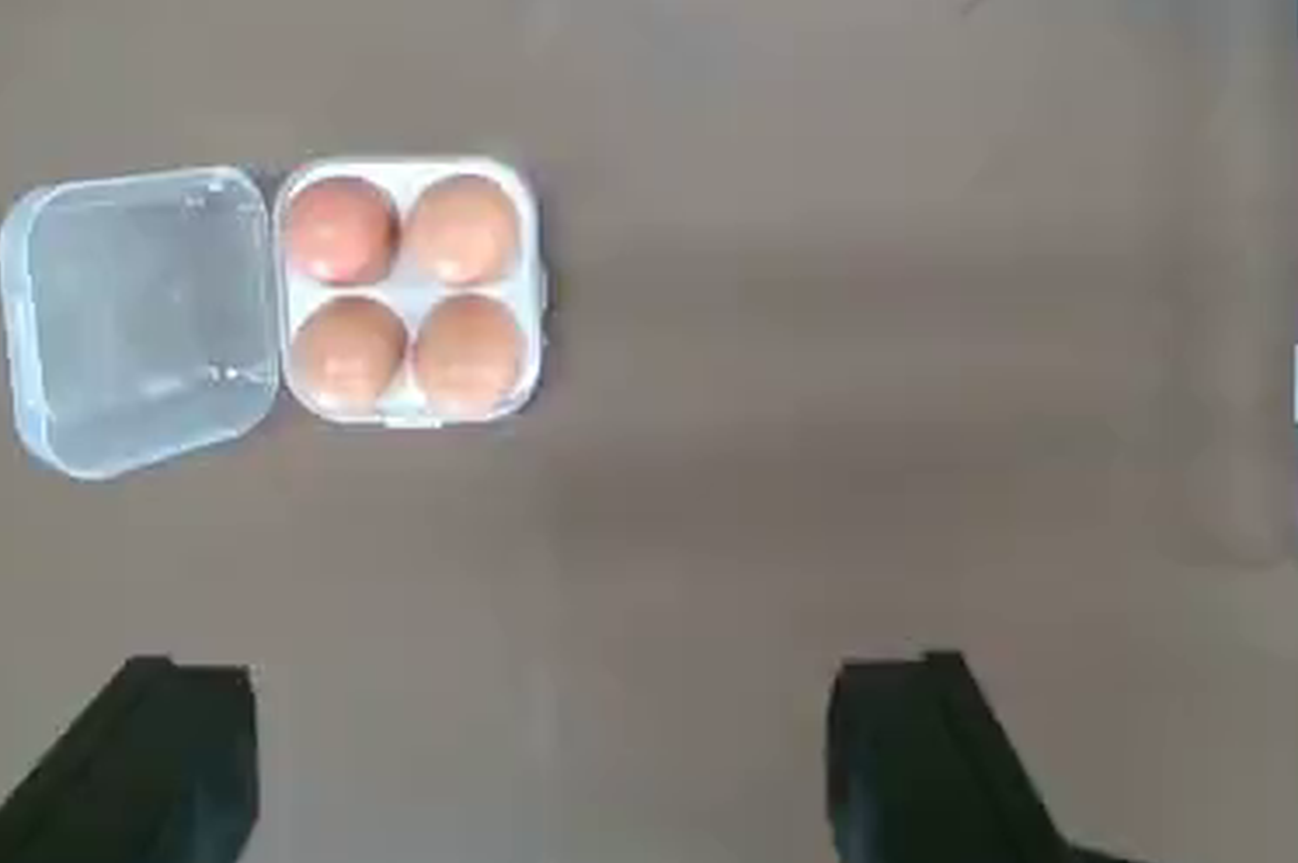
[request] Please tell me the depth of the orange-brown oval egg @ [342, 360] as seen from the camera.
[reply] 50.0 centimetres
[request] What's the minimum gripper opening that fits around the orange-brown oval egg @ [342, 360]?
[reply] 4.5 centimetres
